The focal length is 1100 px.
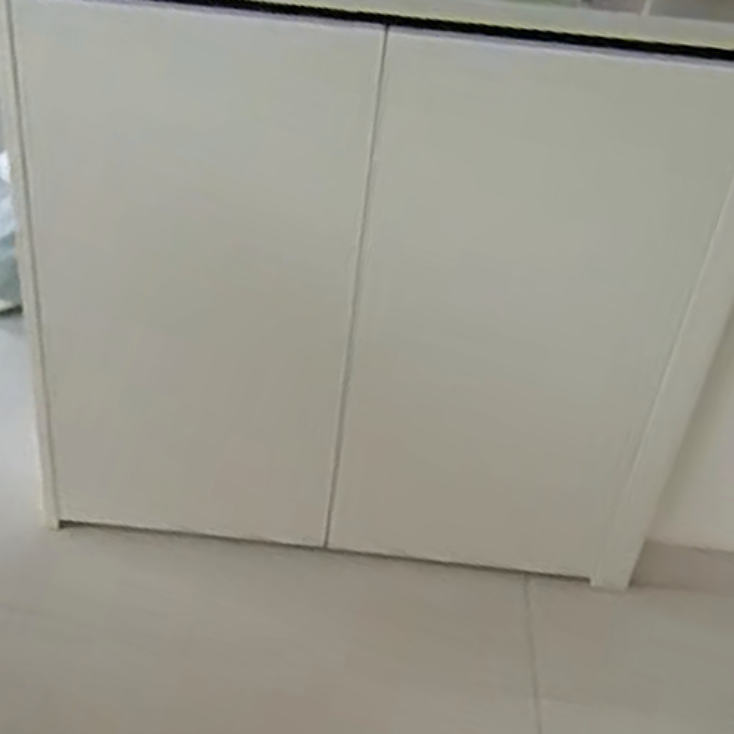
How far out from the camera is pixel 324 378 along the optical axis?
1403mm

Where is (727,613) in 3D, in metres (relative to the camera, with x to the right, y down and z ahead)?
(0.506, 0.345, 1.612)

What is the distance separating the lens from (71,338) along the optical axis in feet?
4.560

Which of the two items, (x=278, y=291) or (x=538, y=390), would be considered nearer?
(x=278, y=291)

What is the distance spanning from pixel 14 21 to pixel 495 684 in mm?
1032

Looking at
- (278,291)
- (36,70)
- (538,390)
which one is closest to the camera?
(36,70)

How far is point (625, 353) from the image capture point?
1.414 metres

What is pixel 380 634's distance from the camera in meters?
1.565

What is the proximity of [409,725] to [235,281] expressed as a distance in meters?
0.627

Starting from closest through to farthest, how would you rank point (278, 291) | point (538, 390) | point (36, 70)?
point (36, 70) < point (278, 291) < point (538, 390)

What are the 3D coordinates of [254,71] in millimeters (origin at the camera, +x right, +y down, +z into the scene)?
(-125, -328, 1201)

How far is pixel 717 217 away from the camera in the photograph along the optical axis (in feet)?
4.194

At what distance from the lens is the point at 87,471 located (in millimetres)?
1497

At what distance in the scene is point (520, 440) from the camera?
5.081ft

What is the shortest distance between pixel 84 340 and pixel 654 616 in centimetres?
87.4

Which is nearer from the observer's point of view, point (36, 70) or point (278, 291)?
point (36, 70)

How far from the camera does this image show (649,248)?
1.341m

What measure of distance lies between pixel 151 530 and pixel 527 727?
0.570 m

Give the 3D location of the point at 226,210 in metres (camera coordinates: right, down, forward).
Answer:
(-0.165, -0.184, 1.282)

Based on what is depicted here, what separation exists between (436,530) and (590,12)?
78.2 centimetres

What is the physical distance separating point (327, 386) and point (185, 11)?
498mm

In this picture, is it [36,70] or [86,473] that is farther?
[86,473]

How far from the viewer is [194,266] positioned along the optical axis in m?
1.327
